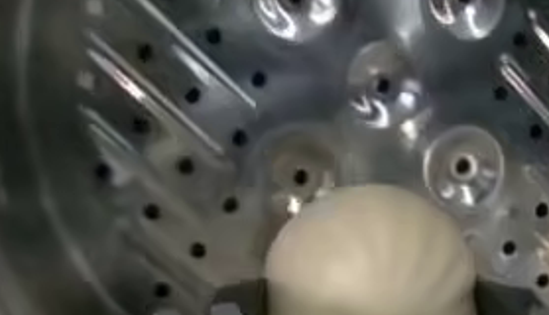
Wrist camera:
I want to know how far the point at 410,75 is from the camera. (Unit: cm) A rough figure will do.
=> 27 centimeters.
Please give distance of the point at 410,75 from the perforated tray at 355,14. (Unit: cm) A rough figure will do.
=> 3 centimeters.
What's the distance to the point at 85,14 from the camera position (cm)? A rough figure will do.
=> 25 centimeters.
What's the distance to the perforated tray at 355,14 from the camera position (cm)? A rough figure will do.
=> 26 centimeters.
